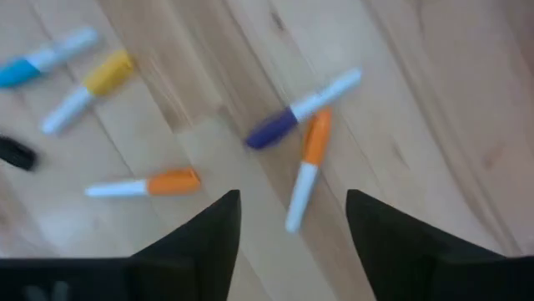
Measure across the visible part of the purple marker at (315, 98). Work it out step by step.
True size ≈ 8.9 cm
Edges: (250, 145), (359, 68)
Size in the image = √((359 - 250)² + (145 - 68)²) = 133 px
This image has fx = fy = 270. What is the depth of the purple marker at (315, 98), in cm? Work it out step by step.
Distance from the camera = focal length · true size / size in the image = 270 · 8.9 / 133 = 18.1 cm
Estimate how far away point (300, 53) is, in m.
0.180
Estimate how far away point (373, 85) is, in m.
0.178
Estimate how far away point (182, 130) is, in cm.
19.3
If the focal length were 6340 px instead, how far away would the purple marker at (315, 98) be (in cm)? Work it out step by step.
Distance from the camera = focal length · true size / size in the image = 6340 · 8.9 / 133 = 424.3 cm
